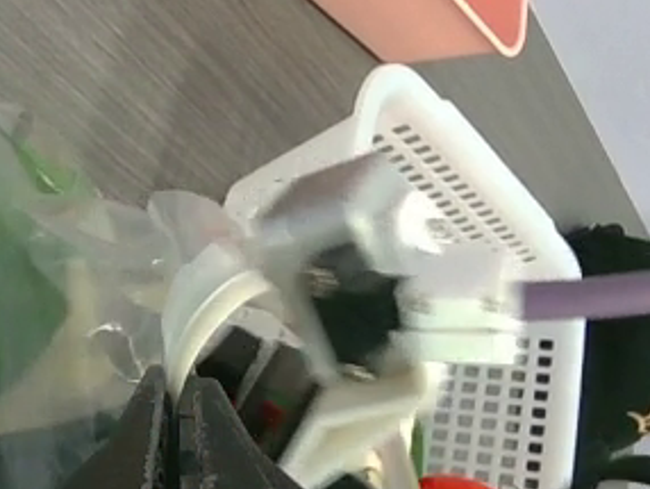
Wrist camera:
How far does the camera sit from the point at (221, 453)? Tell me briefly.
About 4.1 inches.
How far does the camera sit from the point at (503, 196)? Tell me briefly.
About 19.0 inches.
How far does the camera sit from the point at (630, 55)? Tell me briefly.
About 33.6 inches.
